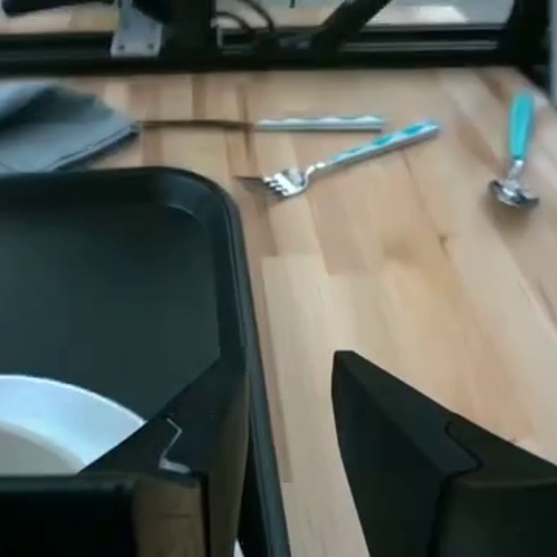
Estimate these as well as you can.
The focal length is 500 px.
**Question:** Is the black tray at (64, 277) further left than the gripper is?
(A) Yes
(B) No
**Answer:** A

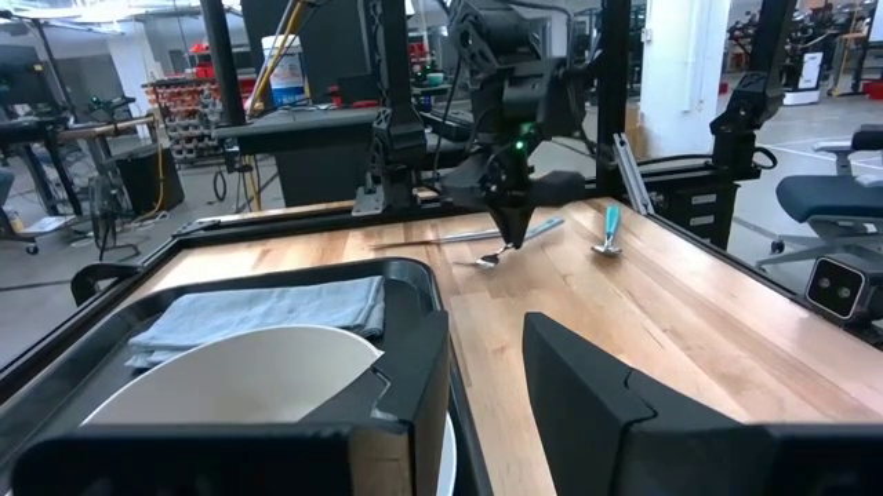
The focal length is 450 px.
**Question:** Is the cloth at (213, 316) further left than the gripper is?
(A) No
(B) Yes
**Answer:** B

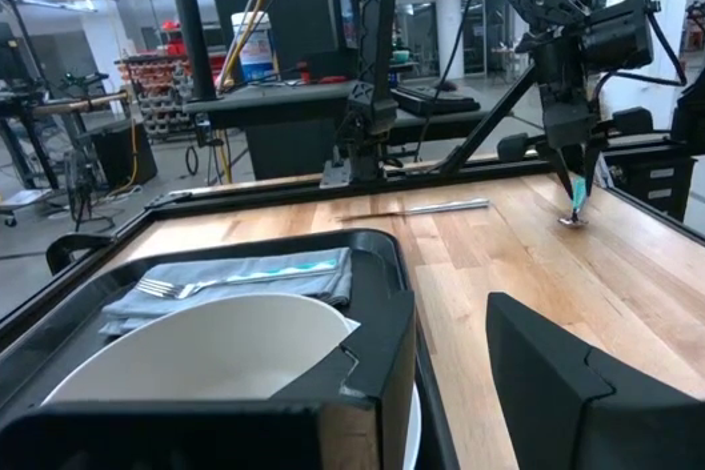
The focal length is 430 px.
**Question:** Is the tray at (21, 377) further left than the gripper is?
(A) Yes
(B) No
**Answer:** A

